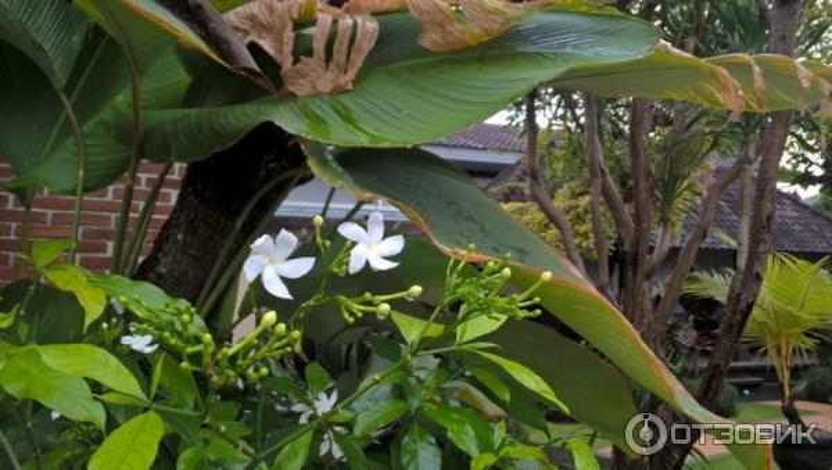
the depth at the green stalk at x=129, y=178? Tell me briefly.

In camera coordinates, the green stalk at x=129, y=178 has a depth of 5.7 feet.

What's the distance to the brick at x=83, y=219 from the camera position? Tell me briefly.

Looking through the camera, the brick at x=83, y=219 is about 12.5 feet away.

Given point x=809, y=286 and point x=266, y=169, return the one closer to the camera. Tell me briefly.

Depth-wise, of point x=809, y=286 and point x=266, y=169, the nearer is point x=266, y=169.

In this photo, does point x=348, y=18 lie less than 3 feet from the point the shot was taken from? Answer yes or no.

no

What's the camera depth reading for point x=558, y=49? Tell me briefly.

In camera coordinates, point x=558, y=49 has a depth of 5.4 feet.

